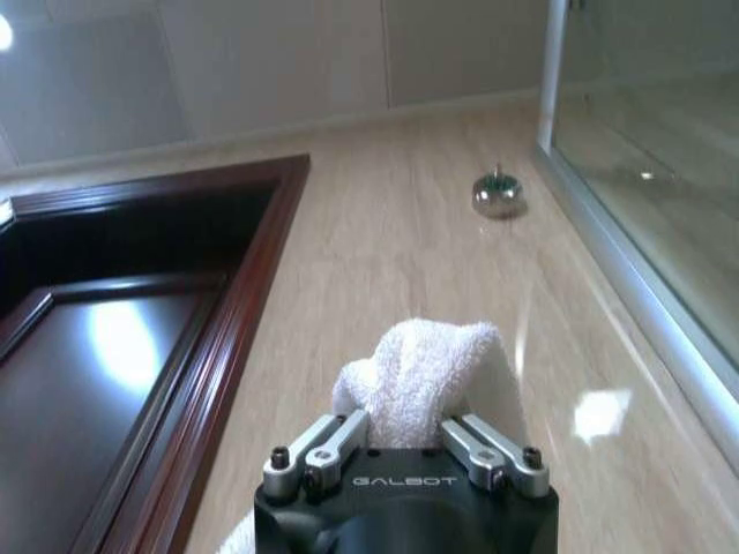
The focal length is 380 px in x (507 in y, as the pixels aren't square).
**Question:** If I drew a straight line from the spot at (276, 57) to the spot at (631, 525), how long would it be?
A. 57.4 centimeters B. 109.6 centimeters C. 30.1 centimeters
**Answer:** B. 109.6 centimeters

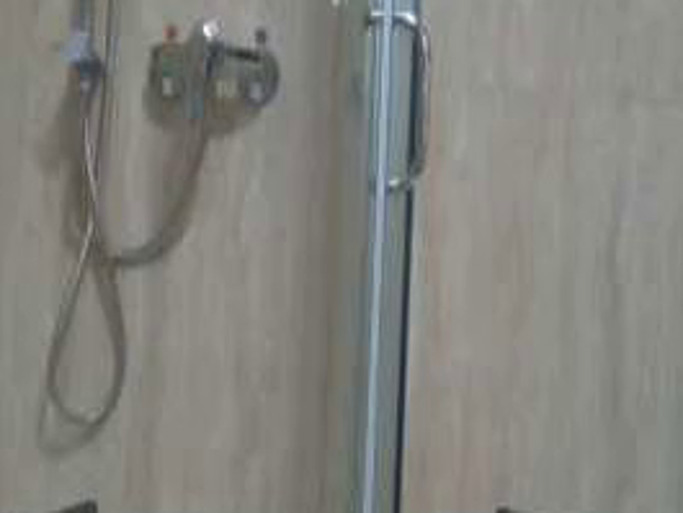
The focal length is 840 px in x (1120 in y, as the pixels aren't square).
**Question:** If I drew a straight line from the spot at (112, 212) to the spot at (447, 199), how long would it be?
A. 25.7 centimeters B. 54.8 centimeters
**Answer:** B. 54.8 centimeters

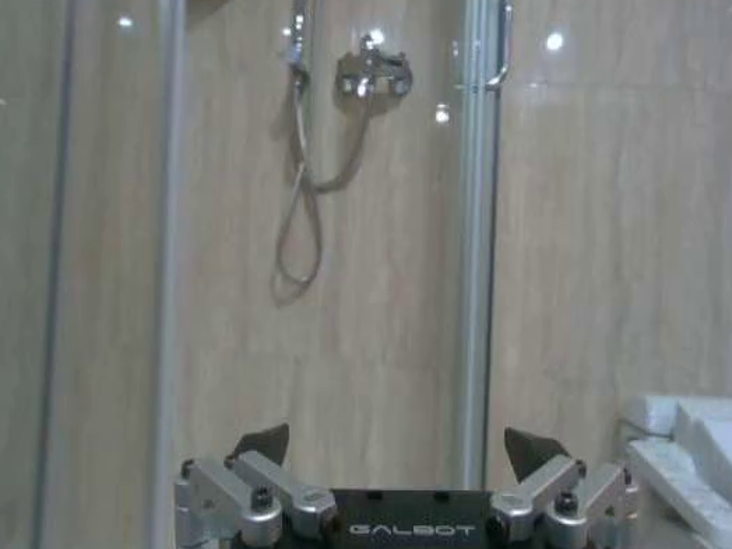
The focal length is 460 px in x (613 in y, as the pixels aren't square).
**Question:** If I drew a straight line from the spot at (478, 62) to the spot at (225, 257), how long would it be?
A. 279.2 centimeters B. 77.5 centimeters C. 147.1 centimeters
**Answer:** B. 77.5 centimeters

